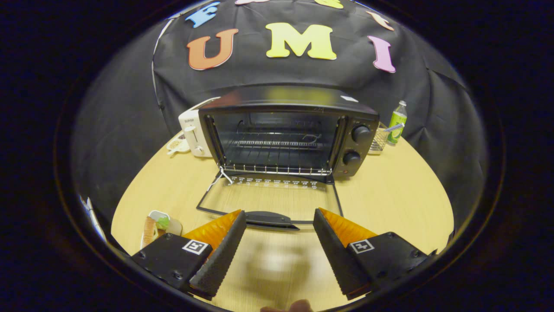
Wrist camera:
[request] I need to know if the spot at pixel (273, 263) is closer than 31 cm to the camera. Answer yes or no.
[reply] Yes
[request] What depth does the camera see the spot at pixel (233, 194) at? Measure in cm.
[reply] Close to 27.8 cm.
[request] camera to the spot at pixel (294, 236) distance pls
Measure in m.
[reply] About 0.206 m from the camera.
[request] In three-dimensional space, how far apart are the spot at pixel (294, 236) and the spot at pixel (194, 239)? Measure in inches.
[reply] About 6.9 in.
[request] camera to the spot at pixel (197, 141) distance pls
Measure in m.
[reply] I'd say 0.325 m.
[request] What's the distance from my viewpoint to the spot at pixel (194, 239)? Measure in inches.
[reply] Roughly 2.9 in.
